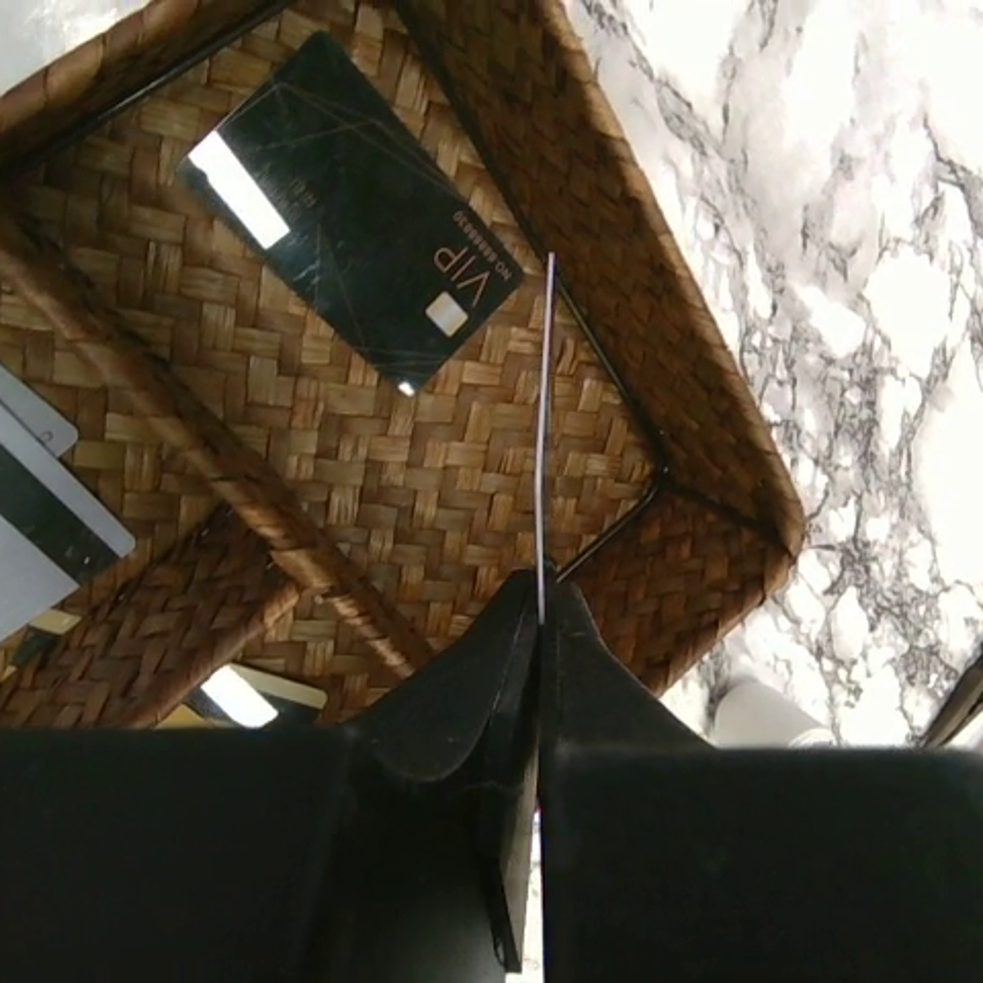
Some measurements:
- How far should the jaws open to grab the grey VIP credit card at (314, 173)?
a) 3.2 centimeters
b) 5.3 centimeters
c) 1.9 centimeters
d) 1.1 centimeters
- b) 5.3 centimeters
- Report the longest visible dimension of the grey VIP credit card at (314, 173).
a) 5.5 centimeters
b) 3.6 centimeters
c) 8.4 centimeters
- c) 8.4 centimeters
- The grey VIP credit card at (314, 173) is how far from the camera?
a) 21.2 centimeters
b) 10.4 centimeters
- a) 21.2 centimeters
